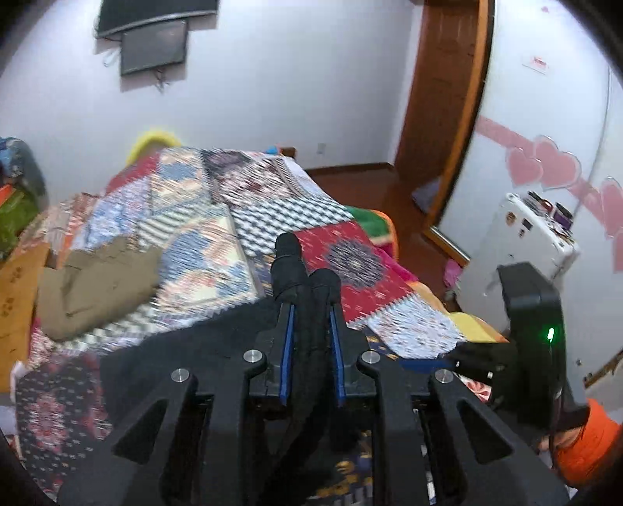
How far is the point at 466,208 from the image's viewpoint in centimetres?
112.3

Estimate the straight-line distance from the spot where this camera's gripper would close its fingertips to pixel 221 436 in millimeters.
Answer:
91

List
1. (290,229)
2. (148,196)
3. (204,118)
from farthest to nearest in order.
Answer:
(204,118)
(148,196)
(290,229)

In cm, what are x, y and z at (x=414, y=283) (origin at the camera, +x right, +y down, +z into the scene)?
(20.4, 6.4, 45.0)

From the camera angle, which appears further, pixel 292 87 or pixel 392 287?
pixel 292 87

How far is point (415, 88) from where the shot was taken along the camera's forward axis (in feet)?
5.313

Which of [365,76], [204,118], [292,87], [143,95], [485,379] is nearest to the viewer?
[485,379]

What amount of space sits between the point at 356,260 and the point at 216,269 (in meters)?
0.242

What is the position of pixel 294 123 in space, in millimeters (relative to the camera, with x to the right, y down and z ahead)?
(-129, -925, 1549)

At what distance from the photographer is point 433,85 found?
146.1cm

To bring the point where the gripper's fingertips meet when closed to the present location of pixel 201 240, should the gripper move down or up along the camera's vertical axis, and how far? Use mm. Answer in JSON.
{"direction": "up", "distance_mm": 54}

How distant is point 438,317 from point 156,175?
75.4cm

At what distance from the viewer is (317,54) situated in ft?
4.073

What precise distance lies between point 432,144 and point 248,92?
1.504 meters

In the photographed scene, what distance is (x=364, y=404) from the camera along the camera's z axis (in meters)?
0.065

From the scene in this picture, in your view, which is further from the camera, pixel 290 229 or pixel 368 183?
pixel 368 183

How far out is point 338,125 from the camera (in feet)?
5.694

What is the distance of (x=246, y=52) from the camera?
40.73 inches

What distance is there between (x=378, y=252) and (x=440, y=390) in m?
0.416

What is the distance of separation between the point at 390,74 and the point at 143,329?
2.317m

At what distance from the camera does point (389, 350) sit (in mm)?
289

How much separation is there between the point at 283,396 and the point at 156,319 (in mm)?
313

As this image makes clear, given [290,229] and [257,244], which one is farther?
[290,229]

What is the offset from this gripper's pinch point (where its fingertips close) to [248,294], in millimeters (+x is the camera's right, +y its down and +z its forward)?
(-93, 27, 202)

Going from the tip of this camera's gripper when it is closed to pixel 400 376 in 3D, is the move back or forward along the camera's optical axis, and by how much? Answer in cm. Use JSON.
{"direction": "back", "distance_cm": 6.5}

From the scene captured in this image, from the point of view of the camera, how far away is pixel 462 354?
16.8 cm

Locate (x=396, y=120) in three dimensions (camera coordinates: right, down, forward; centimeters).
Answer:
(80.1, -126.7, 195.3)
